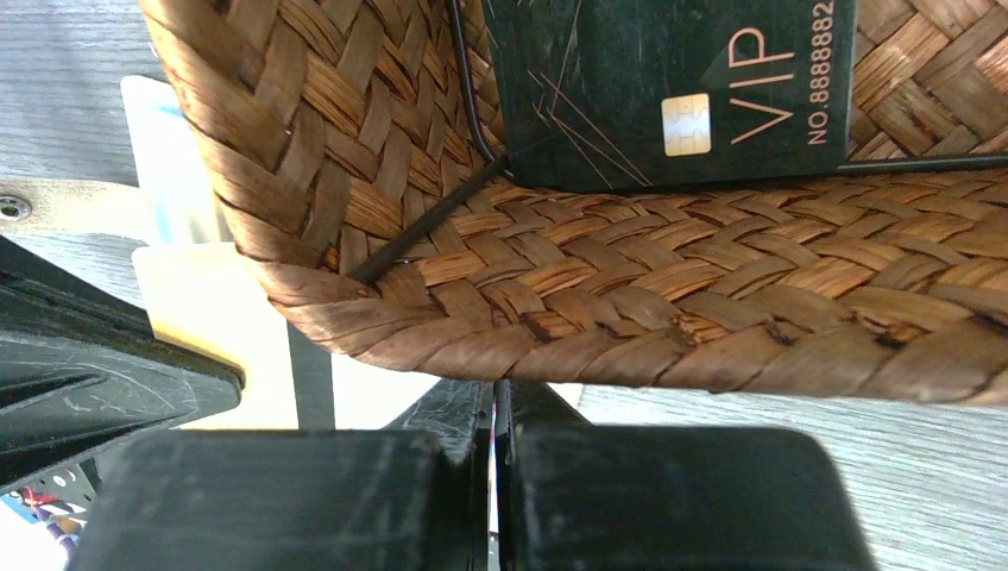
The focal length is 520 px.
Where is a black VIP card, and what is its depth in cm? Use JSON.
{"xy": [666, 92], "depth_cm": 9.7}
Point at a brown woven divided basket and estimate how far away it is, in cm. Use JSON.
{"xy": [817, 288], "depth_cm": 6.1}
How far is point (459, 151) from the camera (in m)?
0.114
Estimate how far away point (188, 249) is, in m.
0.140
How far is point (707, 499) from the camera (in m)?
0.032
